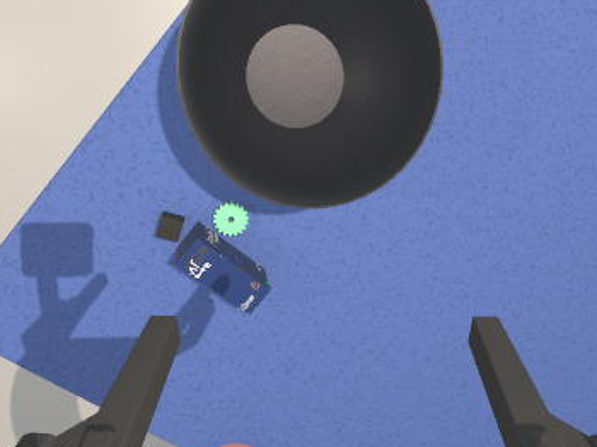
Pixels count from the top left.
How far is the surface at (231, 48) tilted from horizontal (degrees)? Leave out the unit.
42
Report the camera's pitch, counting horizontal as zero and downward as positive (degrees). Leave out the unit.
72
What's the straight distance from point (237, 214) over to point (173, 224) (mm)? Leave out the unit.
72
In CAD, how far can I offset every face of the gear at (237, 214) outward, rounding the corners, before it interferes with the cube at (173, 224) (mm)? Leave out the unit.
31
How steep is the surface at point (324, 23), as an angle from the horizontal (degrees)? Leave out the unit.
37
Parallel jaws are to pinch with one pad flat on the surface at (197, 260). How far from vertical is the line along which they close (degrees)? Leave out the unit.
0
